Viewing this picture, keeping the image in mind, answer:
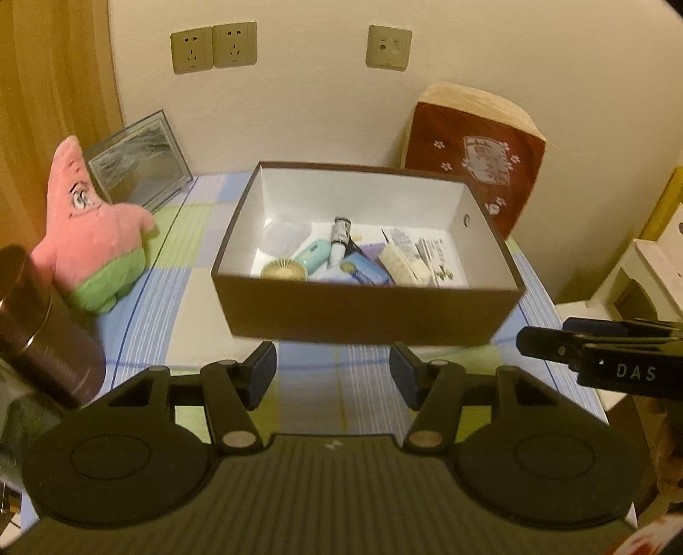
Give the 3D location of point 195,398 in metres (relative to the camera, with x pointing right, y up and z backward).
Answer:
(-0.043, -0.040, -0.087)

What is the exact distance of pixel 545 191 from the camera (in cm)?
78.4

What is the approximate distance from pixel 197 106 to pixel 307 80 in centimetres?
22.9

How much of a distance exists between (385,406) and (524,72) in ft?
2.46

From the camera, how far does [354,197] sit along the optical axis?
511 mm

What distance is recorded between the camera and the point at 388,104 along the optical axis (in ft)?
1.94

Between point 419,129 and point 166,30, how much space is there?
0.52 metres

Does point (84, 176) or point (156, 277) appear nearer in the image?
point (84, 176)

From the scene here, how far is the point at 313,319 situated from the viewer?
1.139ft

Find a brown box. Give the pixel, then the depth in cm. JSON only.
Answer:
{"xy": [367, 314], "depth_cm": 33.6}

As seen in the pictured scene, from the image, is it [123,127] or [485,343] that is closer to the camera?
[485,343]

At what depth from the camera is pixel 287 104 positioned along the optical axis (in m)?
0.57

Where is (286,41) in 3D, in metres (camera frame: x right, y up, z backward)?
(-0.087, 0.431, -0.479)

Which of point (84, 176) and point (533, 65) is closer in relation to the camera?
point (84, 176)

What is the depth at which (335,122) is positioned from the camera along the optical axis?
61.3 cm

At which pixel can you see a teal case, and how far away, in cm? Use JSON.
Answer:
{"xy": [315, 255], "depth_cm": 45.3}

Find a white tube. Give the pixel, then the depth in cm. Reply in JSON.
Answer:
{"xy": [340, 239], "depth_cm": 46.7}

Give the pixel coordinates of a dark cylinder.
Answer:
(41, 329)

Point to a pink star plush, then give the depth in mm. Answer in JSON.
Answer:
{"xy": [92, 226], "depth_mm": 323}

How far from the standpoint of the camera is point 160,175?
1.793ft

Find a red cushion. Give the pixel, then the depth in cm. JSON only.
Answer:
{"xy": [474, 154], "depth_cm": 46.2}

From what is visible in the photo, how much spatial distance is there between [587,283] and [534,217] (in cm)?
71.5

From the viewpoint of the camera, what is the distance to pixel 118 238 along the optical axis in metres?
0.36
